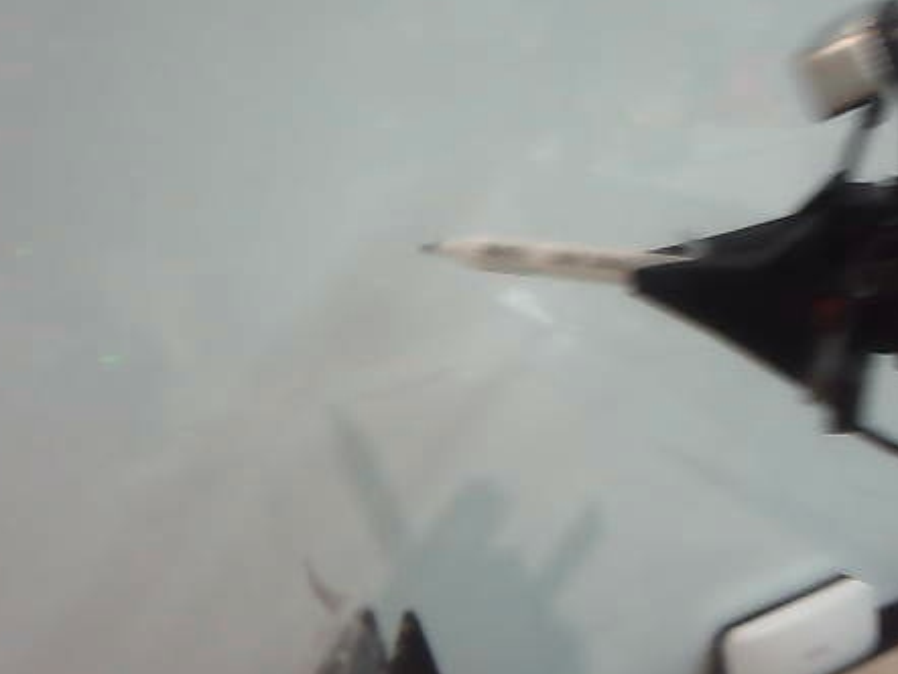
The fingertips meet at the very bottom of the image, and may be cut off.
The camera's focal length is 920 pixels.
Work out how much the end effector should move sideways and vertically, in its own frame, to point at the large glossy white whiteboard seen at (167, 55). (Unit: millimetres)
Left 147 millimetres and down 48 millimetres

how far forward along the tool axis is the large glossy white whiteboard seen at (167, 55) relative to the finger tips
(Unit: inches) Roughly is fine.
15 inches

